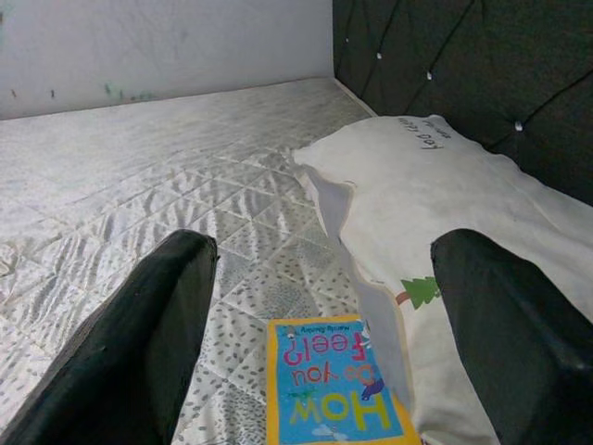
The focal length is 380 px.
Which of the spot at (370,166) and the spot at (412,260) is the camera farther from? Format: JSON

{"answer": "spot at (370,166)"}

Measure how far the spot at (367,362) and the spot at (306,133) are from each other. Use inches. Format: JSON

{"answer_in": 28.5}

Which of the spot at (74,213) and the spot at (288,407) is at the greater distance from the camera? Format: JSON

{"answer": "spot at (74,213)"}

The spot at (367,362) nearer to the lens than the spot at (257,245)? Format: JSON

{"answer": true}

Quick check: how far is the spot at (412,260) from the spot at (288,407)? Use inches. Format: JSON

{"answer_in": 8.8}

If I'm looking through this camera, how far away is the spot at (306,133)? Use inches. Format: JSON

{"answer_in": 41.9}

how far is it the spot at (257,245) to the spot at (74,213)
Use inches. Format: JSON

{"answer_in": 16.8}

